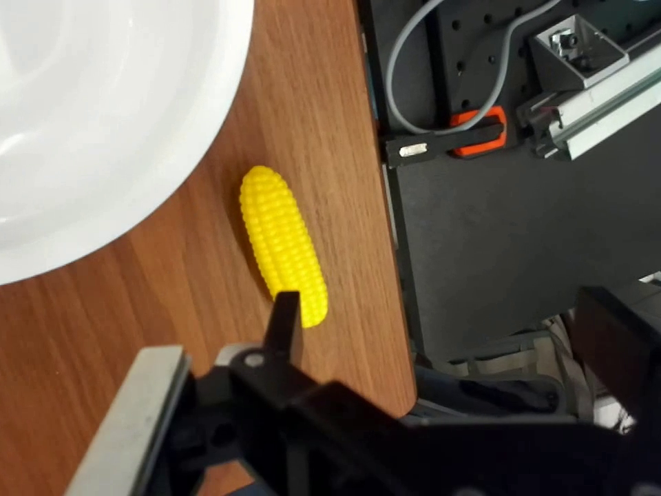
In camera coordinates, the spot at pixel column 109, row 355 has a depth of 10.3 in.
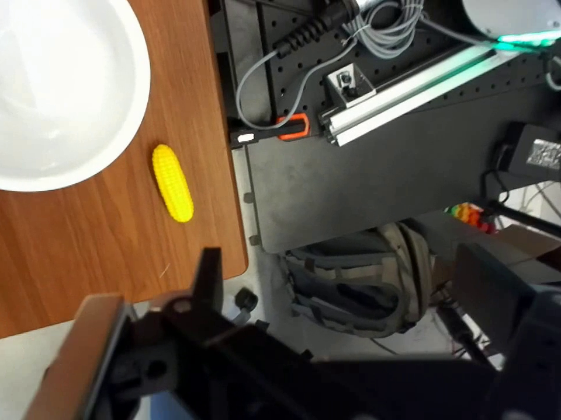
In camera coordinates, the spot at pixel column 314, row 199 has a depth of 23.4 in.
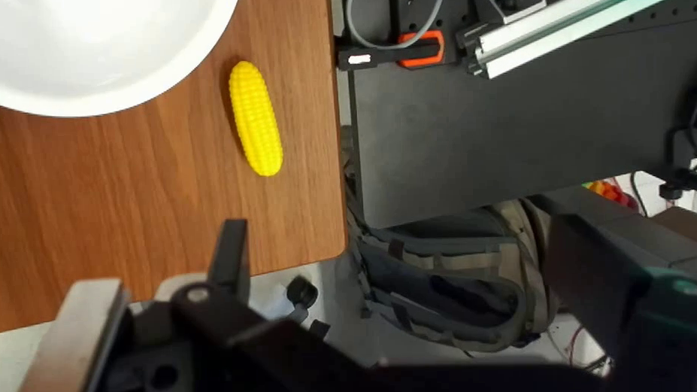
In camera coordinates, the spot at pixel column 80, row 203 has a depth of 16.0 in.
